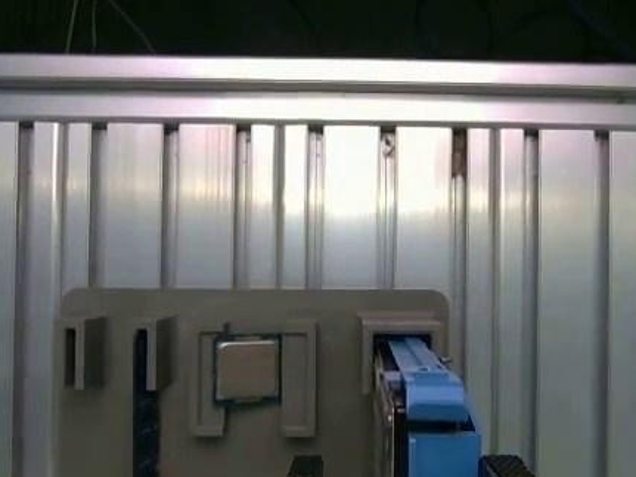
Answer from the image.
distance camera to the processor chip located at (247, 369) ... 30.4 centimetres
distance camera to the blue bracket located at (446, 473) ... 15.8 centimetres
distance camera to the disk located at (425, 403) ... 16.1 centimetres
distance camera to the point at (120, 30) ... 120.5 centimetres
